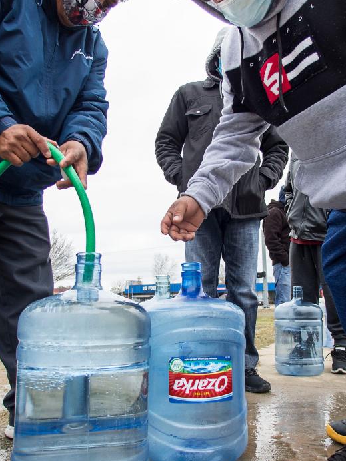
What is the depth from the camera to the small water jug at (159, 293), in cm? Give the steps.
Edges: (167, 274), (146, 311)
Real span across the line of sight ≈ 18.9 cm
Span in pixels = √((167 - 146)² + (311 - 274)²) = 43 px
Focal length ≈ 470 px
Distance from the camera = focal length × real span / span in pixels = 470 × 18.9 / 43 = 206.6 cm
